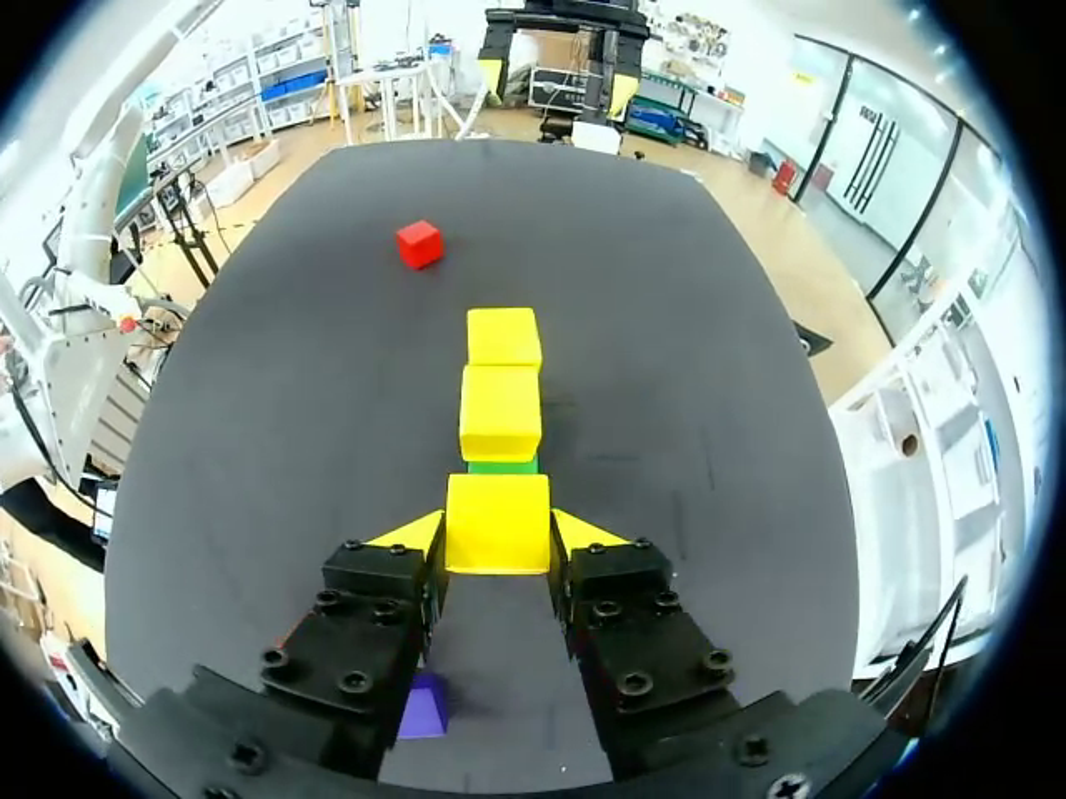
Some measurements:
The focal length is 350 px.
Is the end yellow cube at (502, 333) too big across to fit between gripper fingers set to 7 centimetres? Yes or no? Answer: No.
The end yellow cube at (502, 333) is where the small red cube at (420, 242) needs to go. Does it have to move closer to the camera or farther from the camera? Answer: closer
